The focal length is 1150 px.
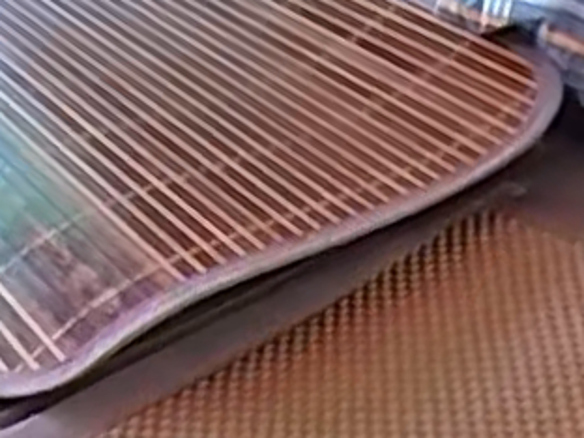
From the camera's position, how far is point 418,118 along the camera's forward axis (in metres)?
0.695

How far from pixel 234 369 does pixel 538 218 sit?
0.658 ft

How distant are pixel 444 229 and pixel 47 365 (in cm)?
23.2

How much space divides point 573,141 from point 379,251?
0.543ft

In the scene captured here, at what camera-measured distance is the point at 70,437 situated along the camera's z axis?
1.654ft

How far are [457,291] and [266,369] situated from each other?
4.56 inches

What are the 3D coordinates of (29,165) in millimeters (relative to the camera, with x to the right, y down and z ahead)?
(-149, -30, 647)

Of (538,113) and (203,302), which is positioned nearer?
(203,302)

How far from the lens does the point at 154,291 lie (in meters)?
0.551

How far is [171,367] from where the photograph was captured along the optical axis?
21.03 inches

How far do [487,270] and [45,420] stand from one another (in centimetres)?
24.5

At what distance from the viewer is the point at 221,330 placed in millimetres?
552

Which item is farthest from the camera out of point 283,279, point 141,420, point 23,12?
point 23,12

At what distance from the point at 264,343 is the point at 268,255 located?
0.044 meters

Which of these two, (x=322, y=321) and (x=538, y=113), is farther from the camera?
(x=538, y=113)

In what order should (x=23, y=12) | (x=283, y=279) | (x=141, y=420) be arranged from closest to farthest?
(x=141, y=420) < (x=283, y=279) < (x=23, y=12)

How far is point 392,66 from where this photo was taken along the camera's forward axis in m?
0.762

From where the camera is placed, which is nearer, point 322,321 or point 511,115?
point 322,321

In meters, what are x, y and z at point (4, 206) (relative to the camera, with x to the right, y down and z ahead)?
(-0.156, -0.007, 0.622)

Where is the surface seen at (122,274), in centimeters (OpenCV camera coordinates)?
(-8.3, 2.7, 56.3)

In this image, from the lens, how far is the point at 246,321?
56.1 cm

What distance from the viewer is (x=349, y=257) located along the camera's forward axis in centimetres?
60.4

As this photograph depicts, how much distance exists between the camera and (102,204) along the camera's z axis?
24.19 inches
